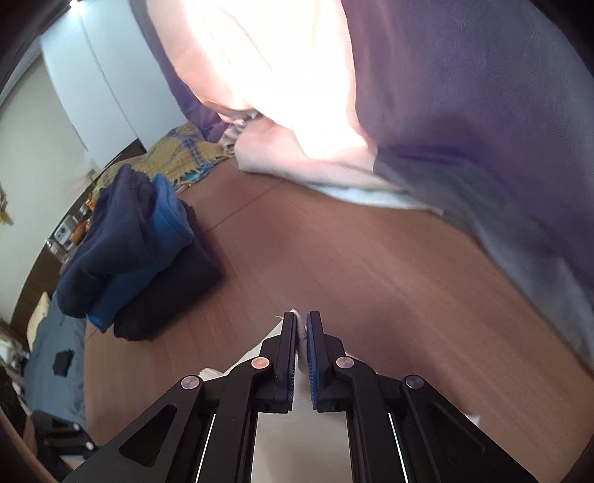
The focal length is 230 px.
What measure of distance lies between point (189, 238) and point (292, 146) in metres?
0.228

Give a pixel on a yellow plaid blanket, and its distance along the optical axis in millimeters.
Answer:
(178, 156), 560 millimeters

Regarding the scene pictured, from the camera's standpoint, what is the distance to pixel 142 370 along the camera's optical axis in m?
0.200

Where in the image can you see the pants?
[301,438]

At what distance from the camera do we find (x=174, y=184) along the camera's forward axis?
523 mm

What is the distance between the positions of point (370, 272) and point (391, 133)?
0.139 meters

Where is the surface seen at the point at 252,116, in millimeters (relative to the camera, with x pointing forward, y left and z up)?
(436, 107, 295)

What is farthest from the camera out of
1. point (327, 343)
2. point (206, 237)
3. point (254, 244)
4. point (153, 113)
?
point (153, 113)

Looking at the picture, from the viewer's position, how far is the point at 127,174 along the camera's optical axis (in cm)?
21.8

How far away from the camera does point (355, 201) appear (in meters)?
0.280

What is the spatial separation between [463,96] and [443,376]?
0.625ft

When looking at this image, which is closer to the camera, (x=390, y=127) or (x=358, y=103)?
(x=390, y=127)

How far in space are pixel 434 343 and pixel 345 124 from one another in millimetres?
271

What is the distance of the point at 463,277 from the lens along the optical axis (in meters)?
0.172

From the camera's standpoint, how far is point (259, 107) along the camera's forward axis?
289 mm

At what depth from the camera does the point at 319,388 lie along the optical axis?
6.7 cm

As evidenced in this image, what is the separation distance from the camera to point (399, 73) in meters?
0.124

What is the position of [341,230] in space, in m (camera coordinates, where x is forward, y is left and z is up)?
(0.257, -0.045, 0.023)

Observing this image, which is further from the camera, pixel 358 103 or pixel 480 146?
pixel 358 103
